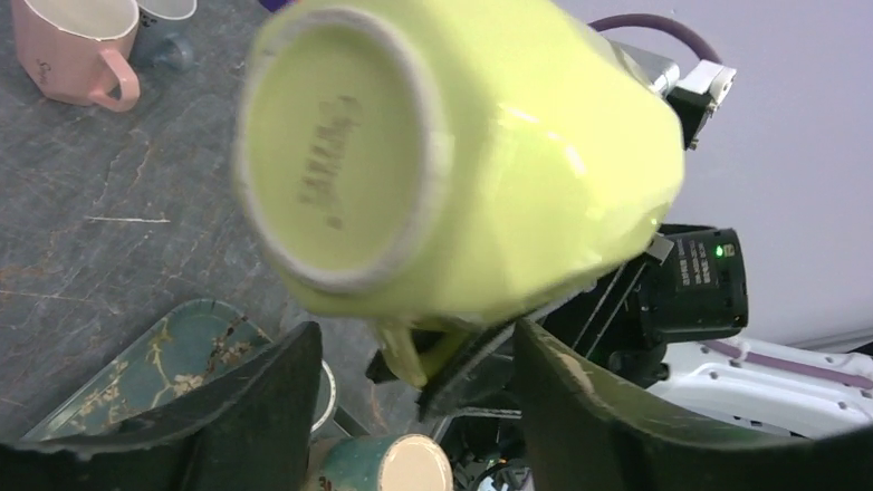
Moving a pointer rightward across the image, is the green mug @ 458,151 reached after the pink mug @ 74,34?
yes
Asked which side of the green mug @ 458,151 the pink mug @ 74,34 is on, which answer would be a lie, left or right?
right
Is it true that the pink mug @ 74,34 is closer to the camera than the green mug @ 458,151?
no
